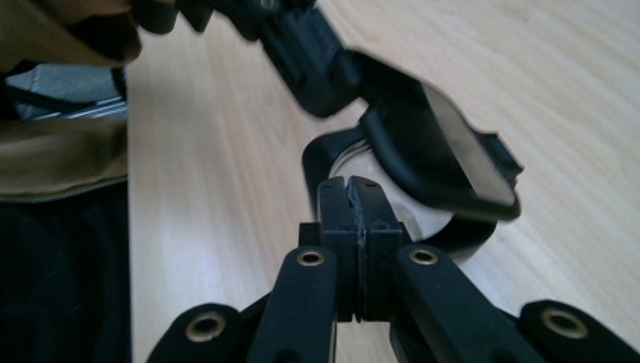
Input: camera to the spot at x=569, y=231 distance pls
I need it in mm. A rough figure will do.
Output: approx. 217 mm
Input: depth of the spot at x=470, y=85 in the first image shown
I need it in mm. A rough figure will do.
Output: approx. 302 mm
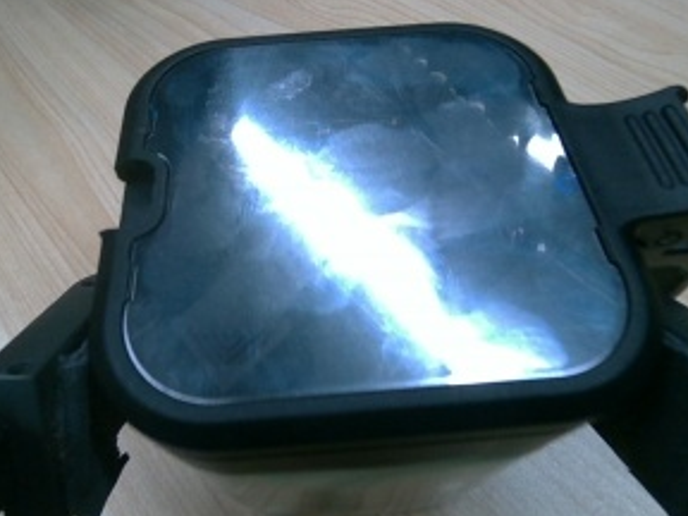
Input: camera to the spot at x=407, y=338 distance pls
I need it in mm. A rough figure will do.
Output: approx. 60 mm
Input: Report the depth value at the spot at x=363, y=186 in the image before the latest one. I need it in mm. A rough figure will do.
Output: approx. 106 mm
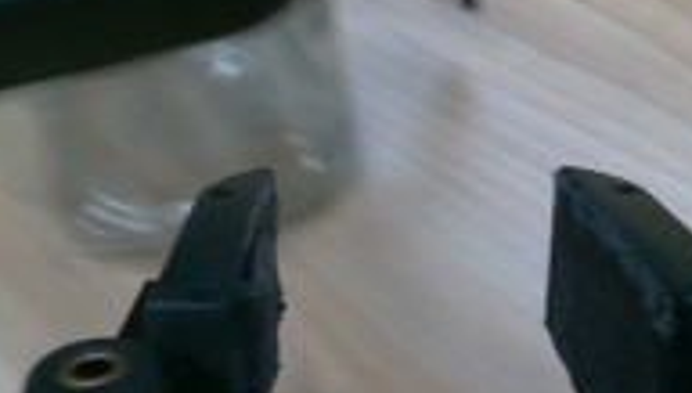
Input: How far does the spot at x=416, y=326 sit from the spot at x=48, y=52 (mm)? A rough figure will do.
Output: approx. 94 mm
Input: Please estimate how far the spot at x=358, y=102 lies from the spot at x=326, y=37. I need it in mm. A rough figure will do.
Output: approx. 22 mm
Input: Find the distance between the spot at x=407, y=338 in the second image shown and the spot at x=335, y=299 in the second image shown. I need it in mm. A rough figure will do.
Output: approx. 9 mm
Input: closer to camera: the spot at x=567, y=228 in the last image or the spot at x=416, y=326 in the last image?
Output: the spot at x=567, y=228 in the last image
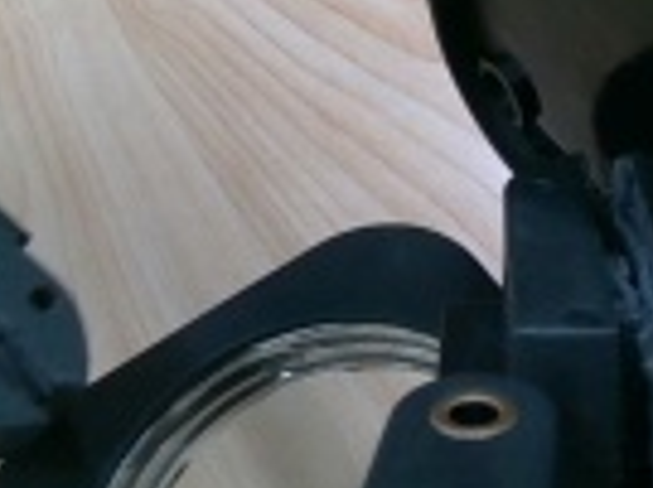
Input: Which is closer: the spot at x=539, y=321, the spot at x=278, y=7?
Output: the spot at x=539, y=321
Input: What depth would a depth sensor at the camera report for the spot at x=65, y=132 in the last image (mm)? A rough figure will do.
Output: approx. 310 mm
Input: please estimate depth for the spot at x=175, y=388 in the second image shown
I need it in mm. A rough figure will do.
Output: approx. 56 mm
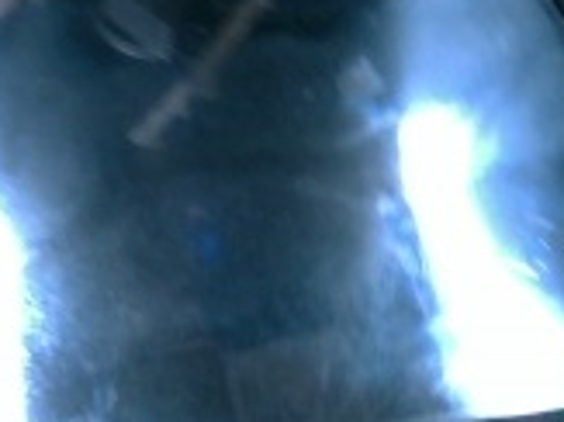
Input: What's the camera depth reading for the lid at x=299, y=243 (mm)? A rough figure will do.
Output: approx. 62 mm
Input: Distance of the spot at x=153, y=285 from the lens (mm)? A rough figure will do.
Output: approx. 60 mm
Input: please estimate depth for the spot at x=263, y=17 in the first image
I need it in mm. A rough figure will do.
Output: approx. 119 mm
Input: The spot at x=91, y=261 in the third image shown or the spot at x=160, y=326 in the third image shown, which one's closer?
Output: the spot at x=160, y=326 in the third image shown
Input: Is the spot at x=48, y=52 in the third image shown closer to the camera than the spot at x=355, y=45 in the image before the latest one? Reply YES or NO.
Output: YES
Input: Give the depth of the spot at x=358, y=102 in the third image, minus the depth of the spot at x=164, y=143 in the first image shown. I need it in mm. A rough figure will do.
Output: -91 mm
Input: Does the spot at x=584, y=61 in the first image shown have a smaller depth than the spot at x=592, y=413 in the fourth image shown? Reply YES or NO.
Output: NO
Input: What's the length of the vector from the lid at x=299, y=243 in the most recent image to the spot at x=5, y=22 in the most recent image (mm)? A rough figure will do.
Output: approx. 39 mm
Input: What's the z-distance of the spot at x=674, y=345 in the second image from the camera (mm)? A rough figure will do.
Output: approx. 69 mm
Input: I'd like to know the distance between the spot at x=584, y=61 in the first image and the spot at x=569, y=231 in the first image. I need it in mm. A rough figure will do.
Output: approx. 198 mm
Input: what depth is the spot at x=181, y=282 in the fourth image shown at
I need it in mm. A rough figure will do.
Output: approx. 267 mm
